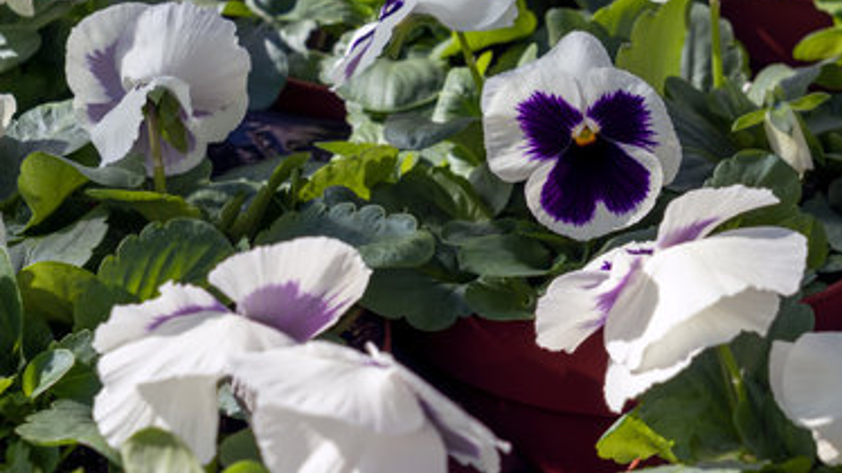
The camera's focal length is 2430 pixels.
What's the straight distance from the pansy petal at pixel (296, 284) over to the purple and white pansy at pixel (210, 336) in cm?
3.2 centimetres

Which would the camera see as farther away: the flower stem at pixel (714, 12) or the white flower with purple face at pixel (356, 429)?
the flower stem

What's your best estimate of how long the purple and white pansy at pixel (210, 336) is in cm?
7.4 centimetres

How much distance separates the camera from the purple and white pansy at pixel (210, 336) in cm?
57.2 centimetres

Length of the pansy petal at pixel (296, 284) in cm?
3.8 centimetres

